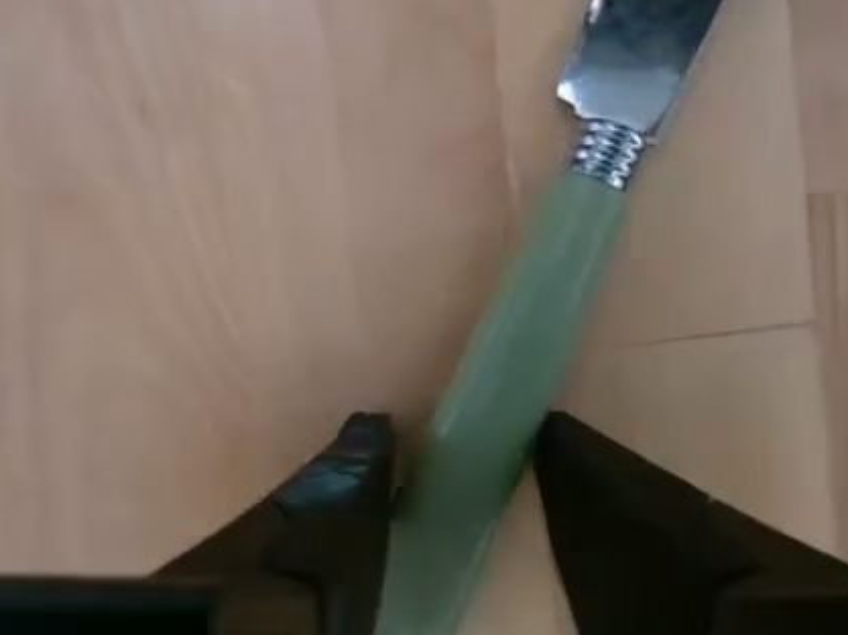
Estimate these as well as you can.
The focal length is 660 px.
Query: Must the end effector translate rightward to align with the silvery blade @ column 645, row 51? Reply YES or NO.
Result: YES
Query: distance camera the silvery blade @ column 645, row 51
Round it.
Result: 10 cm
